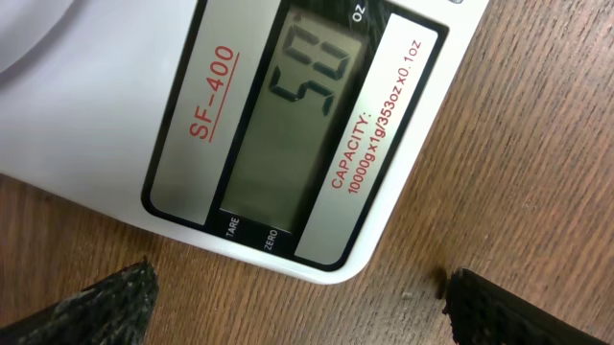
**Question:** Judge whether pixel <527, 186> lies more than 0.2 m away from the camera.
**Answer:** no

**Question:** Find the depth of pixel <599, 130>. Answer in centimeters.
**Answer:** around 8.8 cm

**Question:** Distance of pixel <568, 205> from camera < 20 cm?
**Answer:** yes

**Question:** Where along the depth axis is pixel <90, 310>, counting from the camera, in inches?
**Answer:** around 2.6 in

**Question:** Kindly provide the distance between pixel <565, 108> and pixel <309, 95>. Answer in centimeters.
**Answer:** around 7.4 cm

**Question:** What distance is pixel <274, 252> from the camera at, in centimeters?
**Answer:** around 8.3 cm

